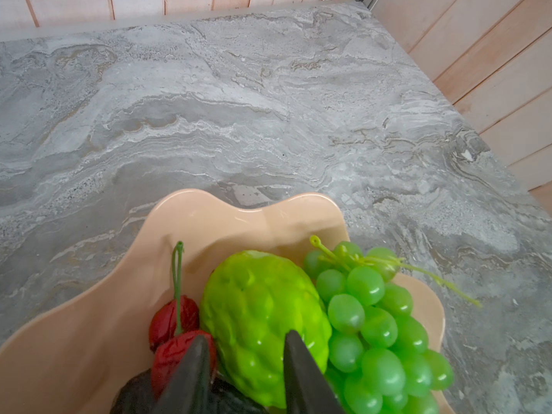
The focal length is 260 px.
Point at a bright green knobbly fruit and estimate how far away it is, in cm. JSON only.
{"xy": [259, 301], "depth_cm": 12.7}
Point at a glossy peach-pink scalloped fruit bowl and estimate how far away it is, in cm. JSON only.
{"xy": [55, 375], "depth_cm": 11.2}
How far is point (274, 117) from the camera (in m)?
0.293
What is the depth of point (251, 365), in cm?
12.0
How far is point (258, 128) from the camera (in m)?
0.279
